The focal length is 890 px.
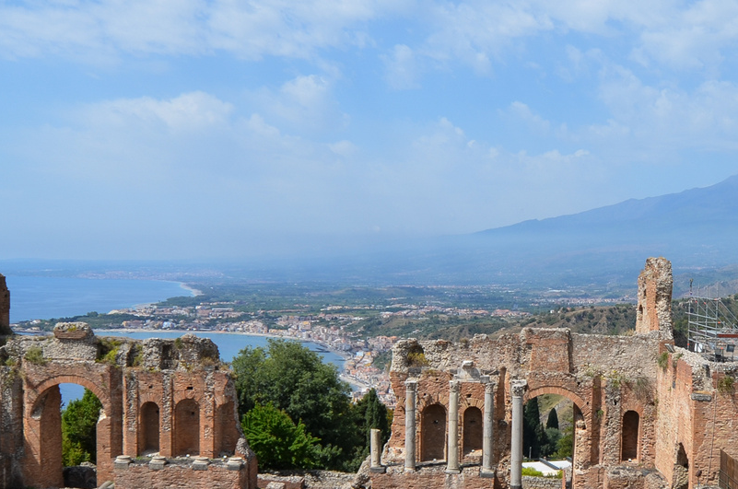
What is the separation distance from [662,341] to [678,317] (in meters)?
10.4

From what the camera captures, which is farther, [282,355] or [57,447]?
[282,355]

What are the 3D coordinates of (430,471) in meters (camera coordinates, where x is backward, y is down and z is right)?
(-29.67, 7.72, 2.09)

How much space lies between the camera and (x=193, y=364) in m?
33.7

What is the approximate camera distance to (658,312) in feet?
98.9

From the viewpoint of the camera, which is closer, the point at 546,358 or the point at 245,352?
the point at 546,358

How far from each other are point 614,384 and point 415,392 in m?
6.91

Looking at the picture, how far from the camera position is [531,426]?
193ft

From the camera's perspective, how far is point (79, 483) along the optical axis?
35.1 m

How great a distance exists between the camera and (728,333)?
1502 inches

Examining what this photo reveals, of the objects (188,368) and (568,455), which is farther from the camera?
(568,455)

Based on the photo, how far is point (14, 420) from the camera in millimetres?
34650

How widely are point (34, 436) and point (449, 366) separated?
605 inches

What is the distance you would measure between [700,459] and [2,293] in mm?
27667

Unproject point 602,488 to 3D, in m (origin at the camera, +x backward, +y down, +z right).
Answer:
(-28.65, 8.27, 7.84)

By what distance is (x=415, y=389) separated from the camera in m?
30.8

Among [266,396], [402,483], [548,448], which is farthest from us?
[548,448]

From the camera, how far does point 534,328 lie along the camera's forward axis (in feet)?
103

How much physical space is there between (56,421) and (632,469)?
69.7ft

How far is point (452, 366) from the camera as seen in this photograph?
31.7 metres

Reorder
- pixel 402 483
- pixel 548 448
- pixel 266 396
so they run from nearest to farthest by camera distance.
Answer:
1. pixel 402 483
2. pixel 266 396
3. pixel 548 448

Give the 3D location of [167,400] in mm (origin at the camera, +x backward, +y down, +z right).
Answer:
(-33112, 5682, -7118)

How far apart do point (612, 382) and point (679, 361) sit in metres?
3.46
